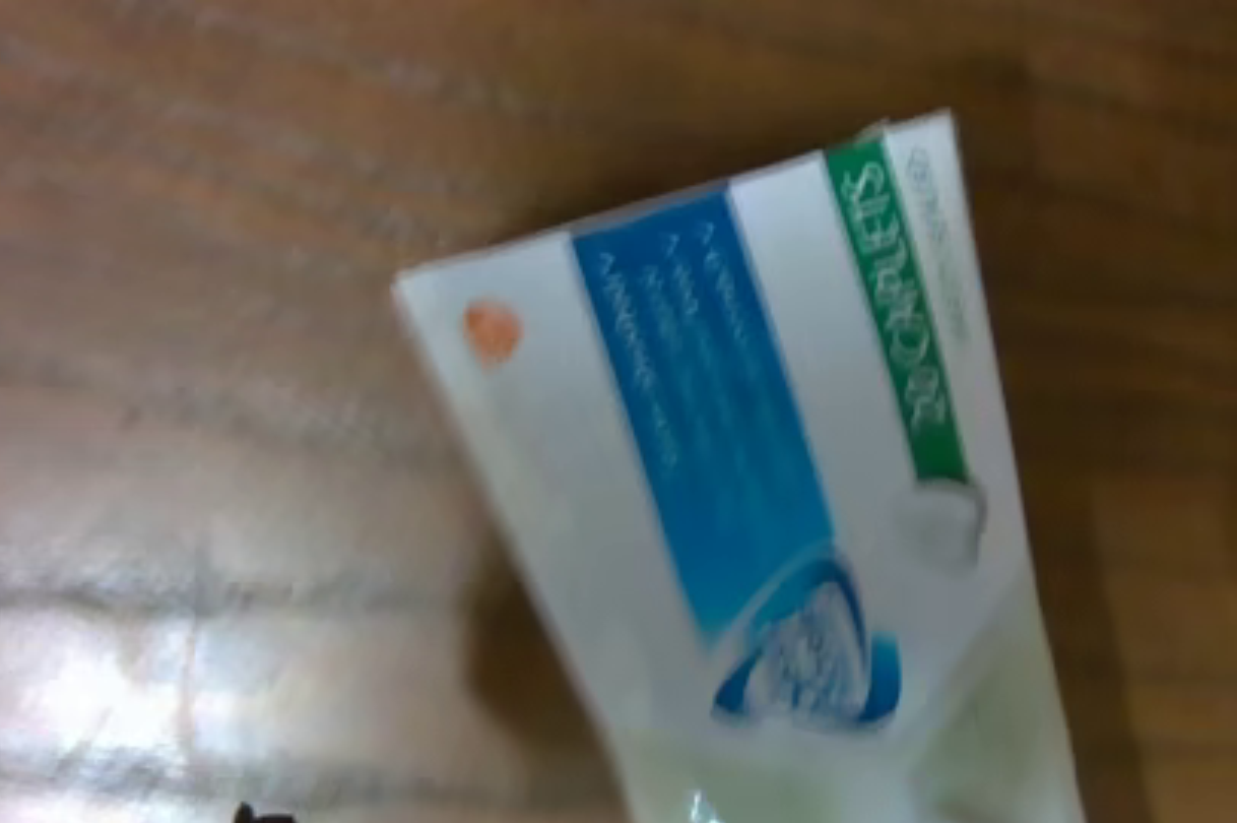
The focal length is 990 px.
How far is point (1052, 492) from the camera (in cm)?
12.5
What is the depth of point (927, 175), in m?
0.09
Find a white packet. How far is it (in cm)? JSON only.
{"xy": [714, 358], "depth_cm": 8.5}
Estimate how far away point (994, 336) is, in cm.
11.9
